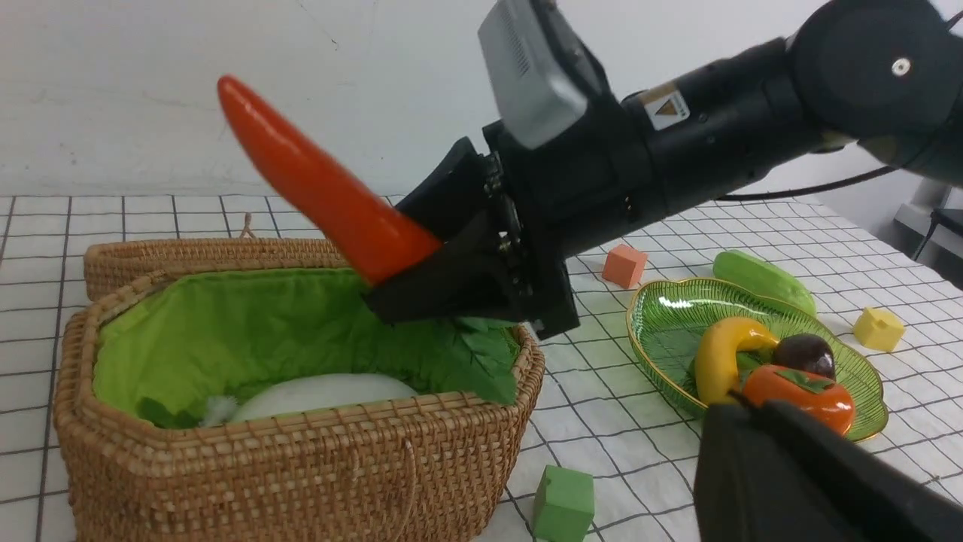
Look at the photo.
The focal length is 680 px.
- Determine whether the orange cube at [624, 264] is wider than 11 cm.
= no
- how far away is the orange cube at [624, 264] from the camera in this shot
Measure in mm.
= 780
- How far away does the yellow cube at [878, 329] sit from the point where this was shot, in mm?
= 772
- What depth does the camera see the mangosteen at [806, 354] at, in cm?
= 62.1
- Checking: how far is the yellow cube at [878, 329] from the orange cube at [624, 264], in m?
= 0.293
